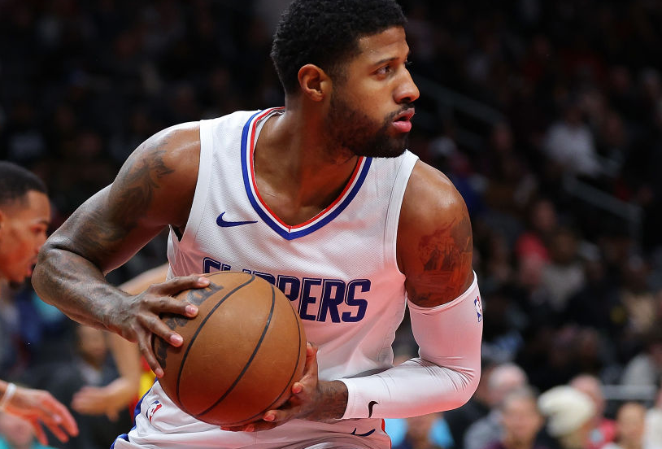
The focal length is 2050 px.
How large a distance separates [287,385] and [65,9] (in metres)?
16.9

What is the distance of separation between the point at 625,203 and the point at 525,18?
4.90m

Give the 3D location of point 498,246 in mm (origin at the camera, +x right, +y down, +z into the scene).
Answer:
(1726, 223, 21205)

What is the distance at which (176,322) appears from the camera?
532cm

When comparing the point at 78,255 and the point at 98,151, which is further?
the point at 98,151

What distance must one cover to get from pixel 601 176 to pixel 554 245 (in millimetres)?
3588

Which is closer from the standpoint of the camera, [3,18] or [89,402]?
[89,402]

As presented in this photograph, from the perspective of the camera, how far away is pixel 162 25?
2341cm

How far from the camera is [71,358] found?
1586 cm

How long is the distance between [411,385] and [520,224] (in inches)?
675

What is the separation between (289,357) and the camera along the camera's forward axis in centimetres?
547

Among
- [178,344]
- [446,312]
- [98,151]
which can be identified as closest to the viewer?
[178,344]

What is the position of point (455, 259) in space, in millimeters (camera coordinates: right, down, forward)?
(370, 102, 6082)

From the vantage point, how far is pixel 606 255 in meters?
23.3

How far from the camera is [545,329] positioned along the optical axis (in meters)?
19.7

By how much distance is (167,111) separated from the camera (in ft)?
69.2

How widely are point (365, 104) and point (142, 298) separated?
95 cm

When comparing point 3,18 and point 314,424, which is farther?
point 3,18

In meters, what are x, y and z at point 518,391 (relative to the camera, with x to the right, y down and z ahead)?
(1.31, 1.17, 14.33)

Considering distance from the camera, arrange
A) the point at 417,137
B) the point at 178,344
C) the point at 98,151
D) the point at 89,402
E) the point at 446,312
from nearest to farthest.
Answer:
the point at 178,344 → the point at 446,312 → the point at 89,402 → the point at 98,151 → the point at 417,137

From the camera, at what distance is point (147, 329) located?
529 centimetres

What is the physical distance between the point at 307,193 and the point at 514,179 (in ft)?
58.9

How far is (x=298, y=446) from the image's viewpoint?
20.5 ft
